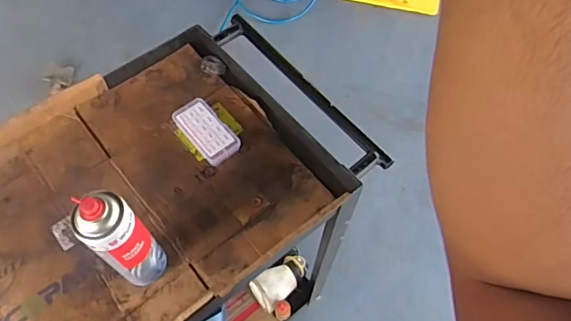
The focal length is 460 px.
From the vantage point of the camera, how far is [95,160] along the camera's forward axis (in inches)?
31.12

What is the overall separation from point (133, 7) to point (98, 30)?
7.19 inches

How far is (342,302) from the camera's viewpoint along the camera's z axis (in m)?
1.411

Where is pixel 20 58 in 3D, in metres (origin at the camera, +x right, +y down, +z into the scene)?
(-1.209, -0.467, 2.108)

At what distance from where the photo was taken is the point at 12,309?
67.0 centimetres

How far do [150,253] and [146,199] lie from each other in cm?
13.9

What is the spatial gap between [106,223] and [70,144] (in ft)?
1.094

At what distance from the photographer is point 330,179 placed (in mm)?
775

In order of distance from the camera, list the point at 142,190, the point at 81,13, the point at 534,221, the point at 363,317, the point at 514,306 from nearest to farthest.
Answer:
the point at 534,221, the point at 514,306, the point at 142,190, the point at 363,317, the point at 81,13

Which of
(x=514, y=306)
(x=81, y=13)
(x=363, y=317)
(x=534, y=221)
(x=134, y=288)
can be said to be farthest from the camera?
(x=81, y=13)

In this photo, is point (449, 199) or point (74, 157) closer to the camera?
point (449, 199)

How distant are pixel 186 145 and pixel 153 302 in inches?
10.66

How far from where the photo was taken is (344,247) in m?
1.463

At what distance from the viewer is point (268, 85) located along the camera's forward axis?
2.878 ft

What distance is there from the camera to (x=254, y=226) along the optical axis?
0.741 metres

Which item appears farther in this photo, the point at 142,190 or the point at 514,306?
the point at 142,190

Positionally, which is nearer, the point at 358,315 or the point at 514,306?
the point at 514,306

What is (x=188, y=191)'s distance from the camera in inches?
30.14

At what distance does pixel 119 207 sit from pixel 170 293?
20.5 cm

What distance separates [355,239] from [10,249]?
974 millimetres

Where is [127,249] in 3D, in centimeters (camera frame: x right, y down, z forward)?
(-19.9, 11.3, 58.1)

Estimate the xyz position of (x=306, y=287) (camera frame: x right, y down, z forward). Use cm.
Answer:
(6.2, 37.5, 136.7)

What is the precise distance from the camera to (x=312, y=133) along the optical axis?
82.4 centimetres
